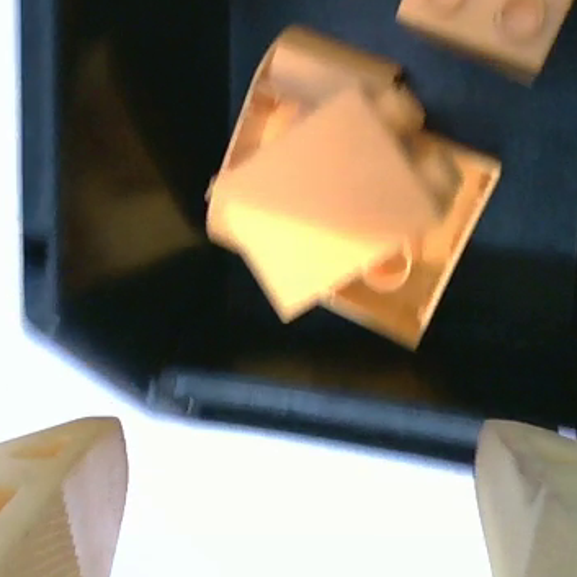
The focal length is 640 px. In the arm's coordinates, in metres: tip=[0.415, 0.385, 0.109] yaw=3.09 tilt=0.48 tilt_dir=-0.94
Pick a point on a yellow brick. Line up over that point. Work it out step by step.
Yellow brick: at (321, 213)
Spot straight below the gripper: (386, 331)
Offset right in the image ≈ -0.008 m
Offset up in the image ≈ 0.032 m
Image right, in the arm's axes = (cos(yaw), sin(yaw)) = (cos(3.09), sin(3.09)) = (-0.999, 0.052)
Image up, in the arm's axes = (-sin(yaw), cos(yaw)) = (-0.052, -0.999)
Move = offset right × image right + offset up × image up = -0.008 × (-0.999, 0.052) + 0.032 × (-0.052, -0.999) = (0.006, -0.032) m
New position = tip + move = (0.415, 0.385) + (0.006, -0.032) = (0.421, 0.353) m
Length of the move = √(0.006² + (-0.032)²) = 0.033 m
Already lined up (within 0.02 m)? 0.033 ≥ 0.02, so no
